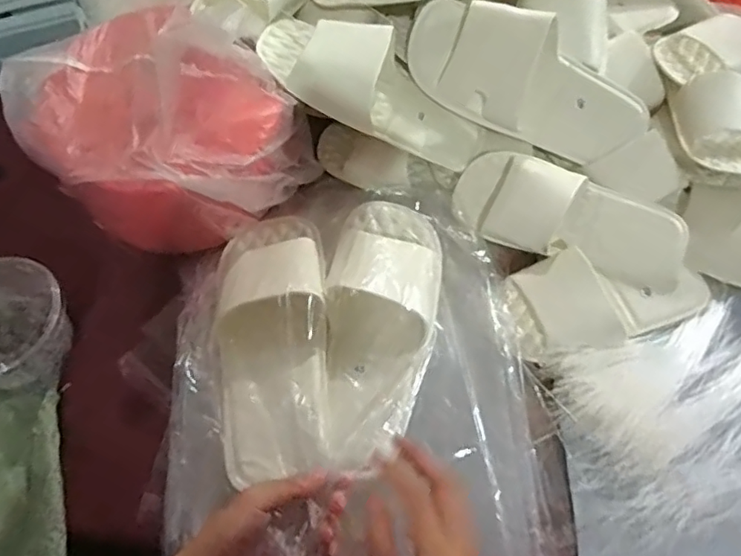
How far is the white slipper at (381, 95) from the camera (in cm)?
60.7
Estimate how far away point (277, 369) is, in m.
0.488
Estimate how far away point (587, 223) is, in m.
0.556
